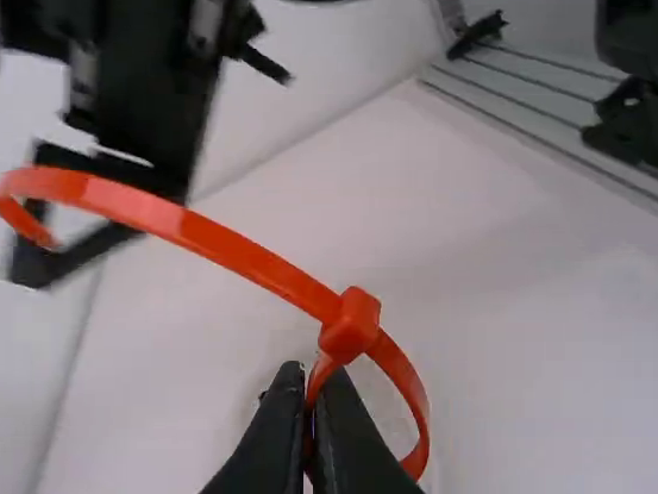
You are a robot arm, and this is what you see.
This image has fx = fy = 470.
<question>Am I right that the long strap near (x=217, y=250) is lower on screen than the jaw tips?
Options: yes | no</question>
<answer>no</answer>
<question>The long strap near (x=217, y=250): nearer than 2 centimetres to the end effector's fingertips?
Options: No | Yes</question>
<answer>No</answer>
